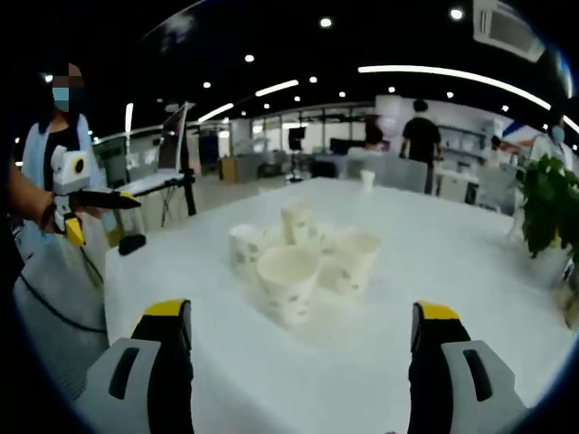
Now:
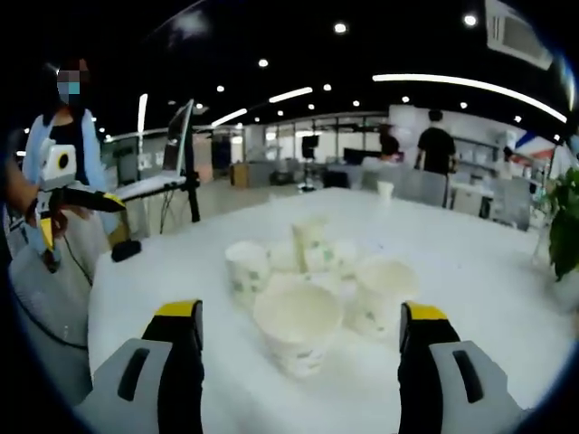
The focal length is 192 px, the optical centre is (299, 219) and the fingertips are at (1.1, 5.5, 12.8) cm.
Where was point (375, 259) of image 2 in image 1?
[349, 232]
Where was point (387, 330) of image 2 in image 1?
[361, 288]
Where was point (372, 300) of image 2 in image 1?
[346, 262]
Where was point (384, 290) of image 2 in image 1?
[355, 253]
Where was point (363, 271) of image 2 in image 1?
[339, 241]
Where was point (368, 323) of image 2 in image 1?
[345, 282]
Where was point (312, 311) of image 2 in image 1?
[299, 265]
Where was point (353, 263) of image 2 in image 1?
[333, 238]
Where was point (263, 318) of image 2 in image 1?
[264, 270]
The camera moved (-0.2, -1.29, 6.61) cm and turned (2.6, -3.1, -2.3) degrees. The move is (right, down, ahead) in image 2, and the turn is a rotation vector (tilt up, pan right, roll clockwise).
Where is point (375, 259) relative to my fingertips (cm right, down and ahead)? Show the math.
Match in image 1: (349, 232)
Lens distortion: too large to triangulate
Depth ≈ 21.9 cm
Right of the camera ≈ 9.4 cm
Down from the camera ≈ 5.0 cm
Offset = (right, down, depth) − fingertips = (9.4, 5.0, 21.9) − (1.1, 5.5, 12.8) = (8.3, -0.5, 9.1) cm
Between the fingers? no
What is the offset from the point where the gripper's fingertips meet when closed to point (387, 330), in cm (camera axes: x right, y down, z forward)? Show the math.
Match in image 1: (361, 288)
Lens distortion: too large to triangulate
Depth ≈ 18.6 cm
Right of the camera ≈ 10.7 cm
Down from the camera ≈ 13.5 cm
Offset = (right, down, depth) − fingertips = (10.7, 13.5, 18.6) − (1.1, 5.5, 12.8) = (9.6, 8.0, 5.8) cm
Between the fingers? no
